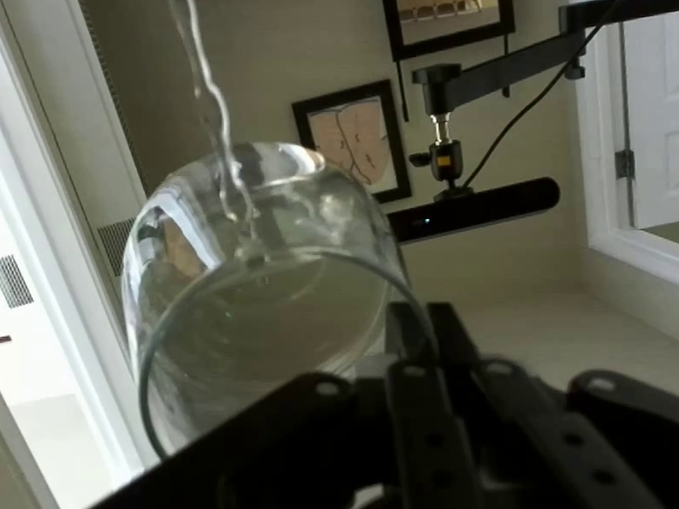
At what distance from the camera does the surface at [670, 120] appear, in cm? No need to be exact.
Around 170 centimeters.
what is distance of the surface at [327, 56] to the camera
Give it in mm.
Around 1816 millimeters.
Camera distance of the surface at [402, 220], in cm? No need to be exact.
Around 55 centimeters.
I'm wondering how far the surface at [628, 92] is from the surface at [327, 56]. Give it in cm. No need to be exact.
Around 81 centimeters.
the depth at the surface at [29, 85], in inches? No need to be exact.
Around 50 inches.
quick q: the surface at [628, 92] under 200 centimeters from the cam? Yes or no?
Yes.
